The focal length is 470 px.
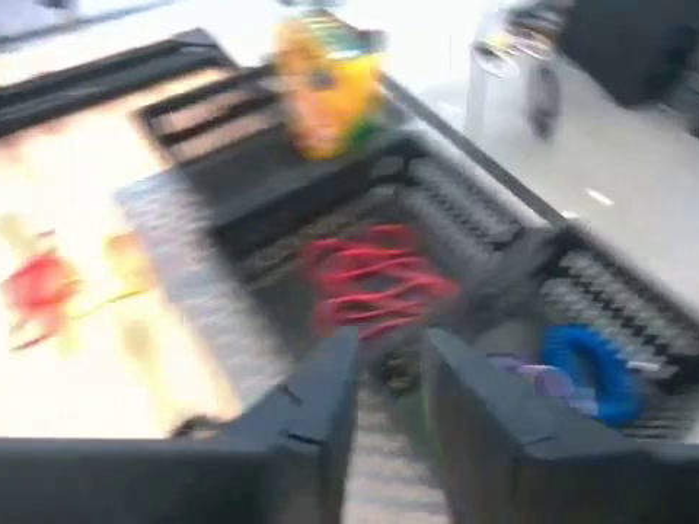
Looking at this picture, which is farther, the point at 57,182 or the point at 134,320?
the point at 57,182

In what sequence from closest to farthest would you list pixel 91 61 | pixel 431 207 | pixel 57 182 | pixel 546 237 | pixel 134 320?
pixel 546 237 < pixel 431 207 < pixel 134 320 < pixel 57 182 < pixel 91 61

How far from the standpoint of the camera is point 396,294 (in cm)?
28.9

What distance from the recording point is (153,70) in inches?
24.84

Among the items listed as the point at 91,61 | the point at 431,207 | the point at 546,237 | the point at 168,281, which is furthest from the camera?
the point at 91,61

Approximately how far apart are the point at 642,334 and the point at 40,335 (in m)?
0.461

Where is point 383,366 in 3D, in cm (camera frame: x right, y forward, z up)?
(1.6, 21.7, -4.8)

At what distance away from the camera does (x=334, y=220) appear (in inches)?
12.05

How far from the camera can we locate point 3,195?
509 mm

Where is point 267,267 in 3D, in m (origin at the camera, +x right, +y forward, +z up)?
(-0.050, 0.290, -0.003)

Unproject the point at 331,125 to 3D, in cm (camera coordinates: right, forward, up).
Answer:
(-1.2, 31.7, 9.1)

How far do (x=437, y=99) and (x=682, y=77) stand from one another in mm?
1092

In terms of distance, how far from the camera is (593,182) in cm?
178.6

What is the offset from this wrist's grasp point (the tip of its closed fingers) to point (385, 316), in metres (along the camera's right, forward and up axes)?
(0.010, 0.172, -0.013)

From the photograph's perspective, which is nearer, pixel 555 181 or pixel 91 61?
pixel 91 61

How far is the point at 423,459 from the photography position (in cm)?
23.2

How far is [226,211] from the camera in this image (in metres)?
0.257

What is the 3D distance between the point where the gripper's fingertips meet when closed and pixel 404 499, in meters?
0.148

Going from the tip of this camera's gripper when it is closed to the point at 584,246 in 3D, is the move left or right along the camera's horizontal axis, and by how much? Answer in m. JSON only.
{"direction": "right", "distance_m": 0.119}

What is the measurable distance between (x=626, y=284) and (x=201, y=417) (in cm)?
31.6

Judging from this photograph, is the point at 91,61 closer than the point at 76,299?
No

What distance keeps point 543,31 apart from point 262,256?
8.521 ft

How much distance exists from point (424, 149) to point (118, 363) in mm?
309

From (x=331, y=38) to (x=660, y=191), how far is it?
1922 millimetres

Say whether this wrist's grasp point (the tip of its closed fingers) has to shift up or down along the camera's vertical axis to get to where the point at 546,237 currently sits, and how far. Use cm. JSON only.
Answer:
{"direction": "up", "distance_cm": 3.2}

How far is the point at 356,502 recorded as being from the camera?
222 mm

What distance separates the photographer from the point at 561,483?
51 millimetres
